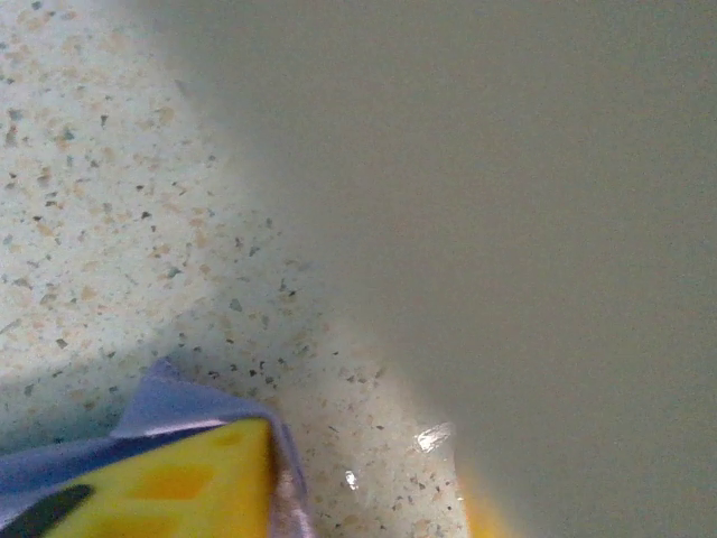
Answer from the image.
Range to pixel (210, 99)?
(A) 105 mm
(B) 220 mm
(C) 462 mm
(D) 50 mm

A

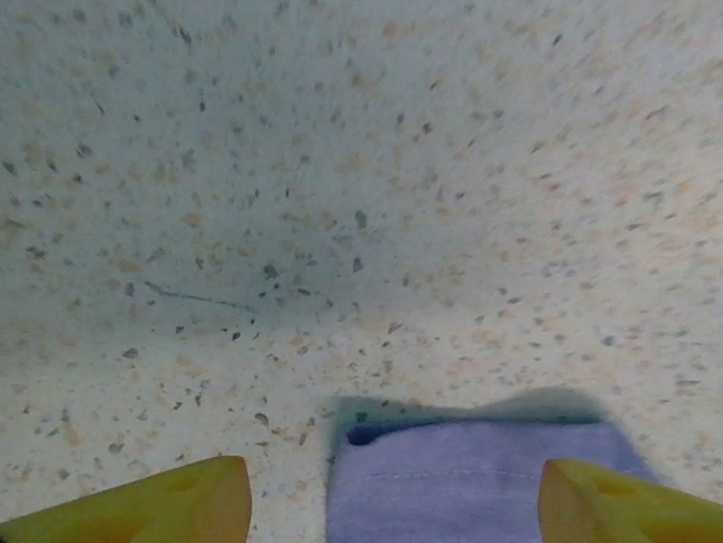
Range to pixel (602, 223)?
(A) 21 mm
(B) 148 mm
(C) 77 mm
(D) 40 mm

B

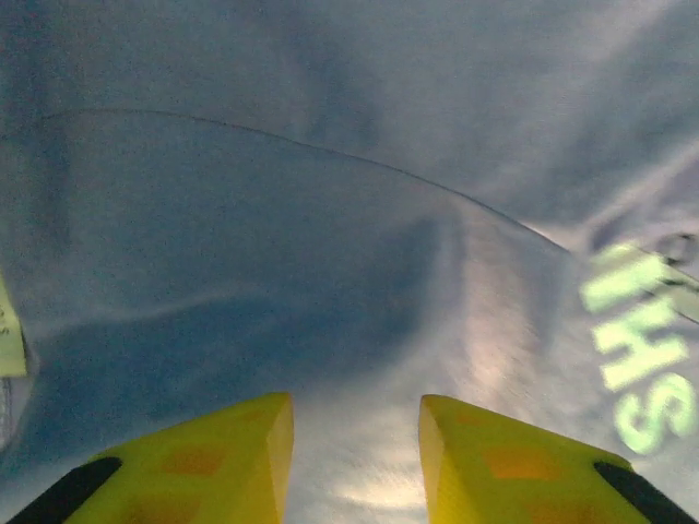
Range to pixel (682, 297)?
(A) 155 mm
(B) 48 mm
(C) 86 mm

A

